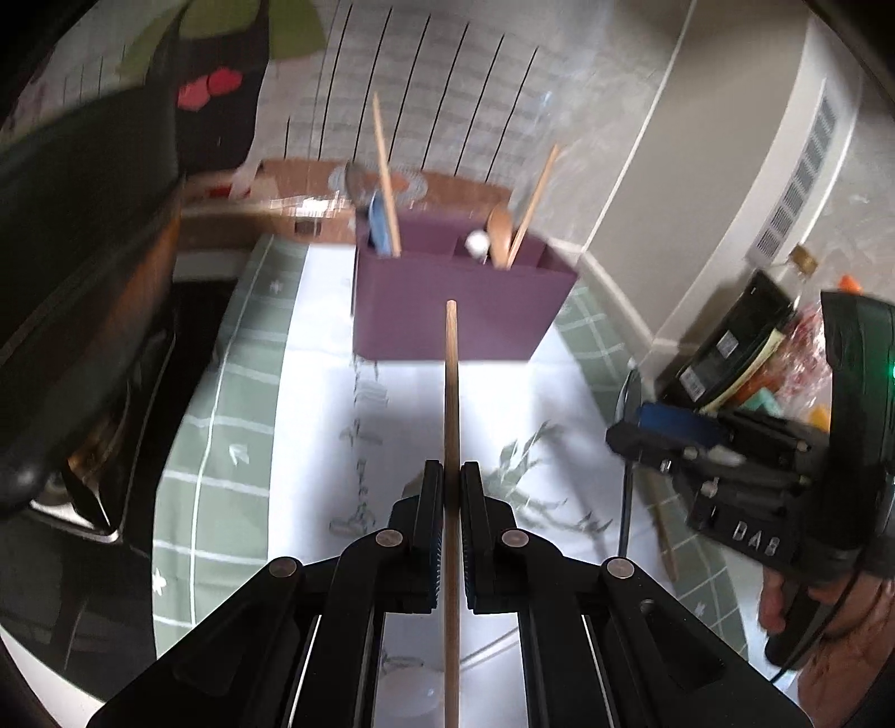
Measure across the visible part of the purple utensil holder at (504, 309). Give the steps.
Real size ≈ 13.4 cm
Opposite edges: (465, 217), (465, 360)
Size in the image = 360 - 217 = 143 px
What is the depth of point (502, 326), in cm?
30.1
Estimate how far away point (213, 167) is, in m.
0.278
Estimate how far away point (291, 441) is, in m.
0.226
